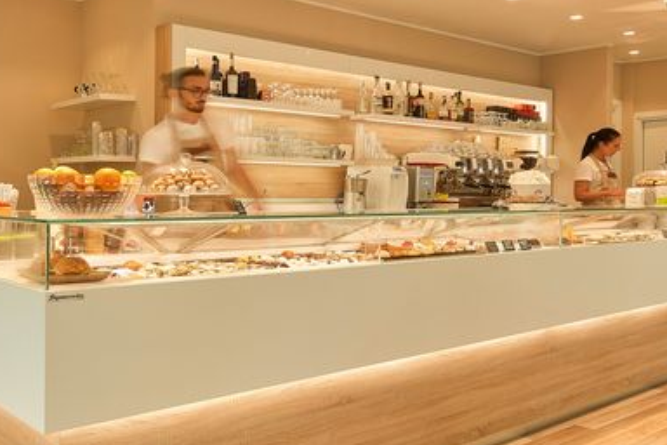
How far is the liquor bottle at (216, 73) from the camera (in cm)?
619.5
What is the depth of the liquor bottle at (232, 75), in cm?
618.8
